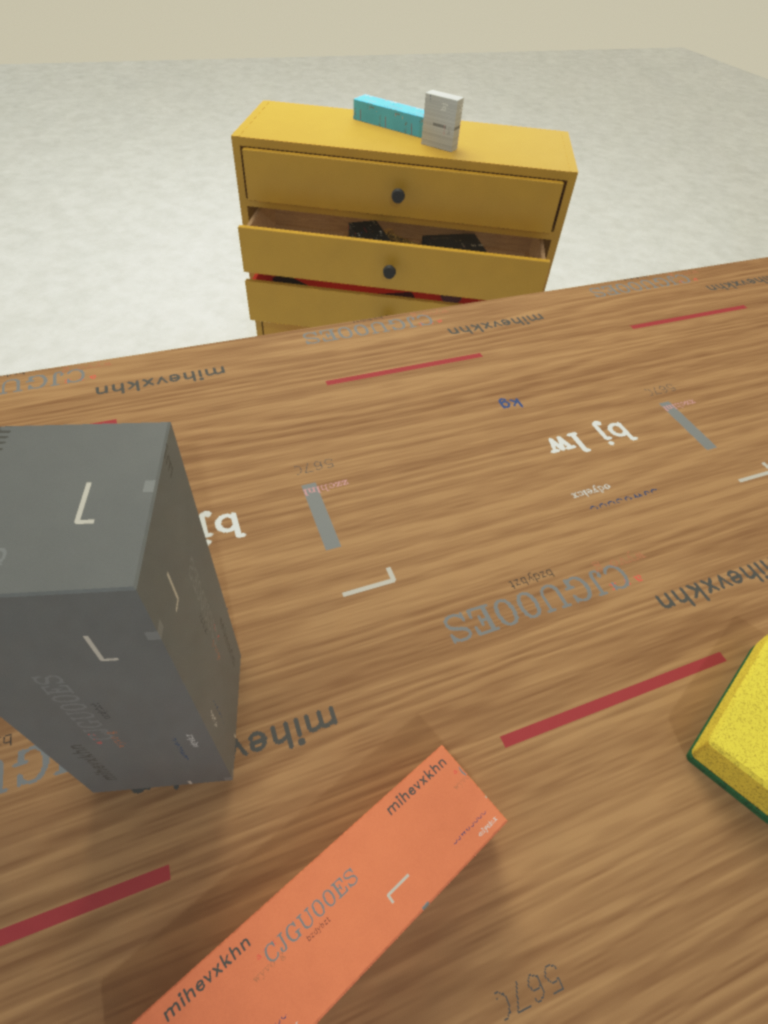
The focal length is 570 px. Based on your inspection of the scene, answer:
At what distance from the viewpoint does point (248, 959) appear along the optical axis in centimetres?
23.2

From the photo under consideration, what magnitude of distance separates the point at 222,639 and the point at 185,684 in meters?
0.080

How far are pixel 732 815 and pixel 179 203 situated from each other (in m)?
2.653

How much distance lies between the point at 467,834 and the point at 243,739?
0.437 feet

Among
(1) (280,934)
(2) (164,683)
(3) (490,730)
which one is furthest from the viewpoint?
(3) (490,730)

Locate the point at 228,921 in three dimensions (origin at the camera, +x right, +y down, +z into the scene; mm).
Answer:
(-73, 193, 269)

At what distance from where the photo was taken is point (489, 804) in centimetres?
27.5

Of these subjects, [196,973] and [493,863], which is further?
[493,863]

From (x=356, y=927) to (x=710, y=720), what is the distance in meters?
0.230

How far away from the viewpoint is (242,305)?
1.846 metres

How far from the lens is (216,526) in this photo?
16.55 inches

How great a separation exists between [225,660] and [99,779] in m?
0.082

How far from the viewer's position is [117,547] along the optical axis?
17.3 cm

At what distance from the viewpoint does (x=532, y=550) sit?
0.422 meters

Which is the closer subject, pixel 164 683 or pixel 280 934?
pixel 164 683

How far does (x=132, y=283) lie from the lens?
1.897 metres

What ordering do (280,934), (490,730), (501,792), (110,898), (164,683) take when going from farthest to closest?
(490,730)
(501,792)
(110,898)
(280,934)
(164,683)

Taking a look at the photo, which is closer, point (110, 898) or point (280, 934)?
point (280, 934)

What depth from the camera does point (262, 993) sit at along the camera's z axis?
22.6 cm

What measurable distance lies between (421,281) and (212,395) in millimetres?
839

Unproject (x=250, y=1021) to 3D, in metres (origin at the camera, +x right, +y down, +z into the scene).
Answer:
(-0.051, 0.196, 0.220)

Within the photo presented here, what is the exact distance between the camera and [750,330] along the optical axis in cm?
63.9

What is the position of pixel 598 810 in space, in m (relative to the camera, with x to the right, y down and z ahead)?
(0.116, 0.161, 0.309)
